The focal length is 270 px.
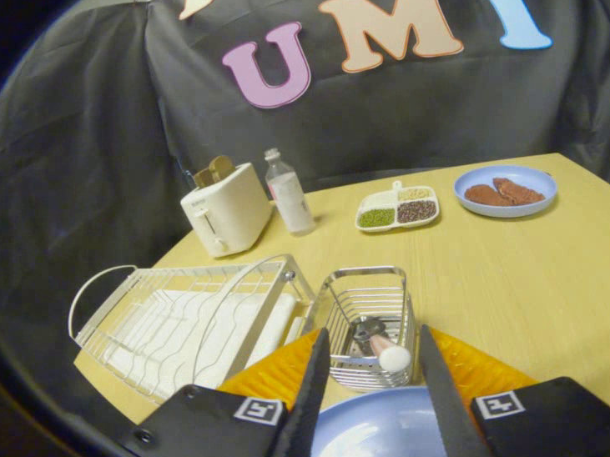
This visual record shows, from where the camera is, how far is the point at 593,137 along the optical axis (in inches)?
15.29

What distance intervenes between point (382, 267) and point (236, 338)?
0.238 metres

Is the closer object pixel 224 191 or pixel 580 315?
pixel 580 315

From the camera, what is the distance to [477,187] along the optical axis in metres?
0.424

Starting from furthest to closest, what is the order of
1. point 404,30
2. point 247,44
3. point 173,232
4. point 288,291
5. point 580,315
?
point 173,232, point 247,44, point 404,30, point 288,291, point 580,315

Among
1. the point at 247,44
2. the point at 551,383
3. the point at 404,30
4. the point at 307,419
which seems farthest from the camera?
the point at 247,44

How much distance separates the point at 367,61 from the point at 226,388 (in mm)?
810

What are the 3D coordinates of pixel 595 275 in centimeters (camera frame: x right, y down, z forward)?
(32.4, 6.7, 17.3)

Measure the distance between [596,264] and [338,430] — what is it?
359 millimetres

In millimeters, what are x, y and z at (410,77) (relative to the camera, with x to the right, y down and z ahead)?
(252, -467, 587)

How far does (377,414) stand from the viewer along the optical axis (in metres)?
0.177

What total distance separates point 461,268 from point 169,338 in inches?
18.55

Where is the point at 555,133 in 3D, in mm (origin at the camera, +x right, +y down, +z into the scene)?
(647, -308, 457)

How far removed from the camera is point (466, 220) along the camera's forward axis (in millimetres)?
377

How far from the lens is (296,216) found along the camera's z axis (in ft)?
1.746

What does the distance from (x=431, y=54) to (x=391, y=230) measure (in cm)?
56.7

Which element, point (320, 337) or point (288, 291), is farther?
point (288, 291)

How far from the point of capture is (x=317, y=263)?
0.451m

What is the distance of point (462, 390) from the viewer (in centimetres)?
7.0

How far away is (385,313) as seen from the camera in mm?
279

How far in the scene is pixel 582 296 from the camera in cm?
16.8

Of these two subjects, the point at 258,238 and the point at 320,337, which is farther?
the point at 258,238

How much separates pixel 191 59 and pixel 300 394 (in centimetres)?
112.4
